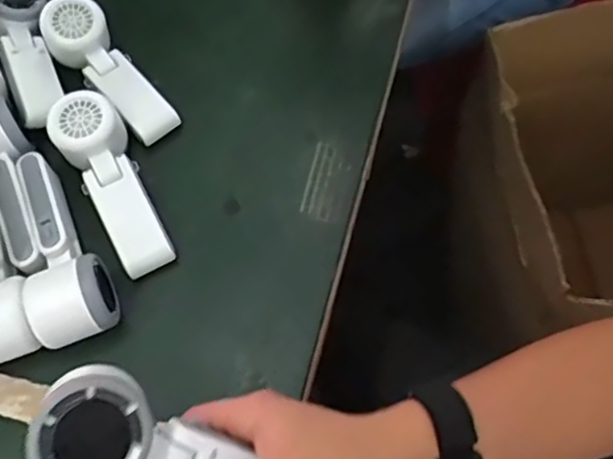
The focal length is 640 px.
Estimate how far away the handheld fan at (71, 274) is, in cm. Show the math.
Edges: (20, 157), (91, 336)
Real size ≈ 15.3 cm
Size in the image = √((91 − 20)² + (336 − 157)²) = 193 px
Depth = focal length × real size / size in the image = 640 × 15.3 / 193 = 50.7 cm
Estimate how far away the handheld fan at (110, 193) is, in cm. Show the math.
Edges: (64, 95), (162, 266)
Real size ≈ 16.6 cm
Size in the image = √((162 − 64)² + (266 − 95)²) = 197 px
Depth = focal length × real size / size in the image = 640 × 16.6 / 197 = 53.9 cm
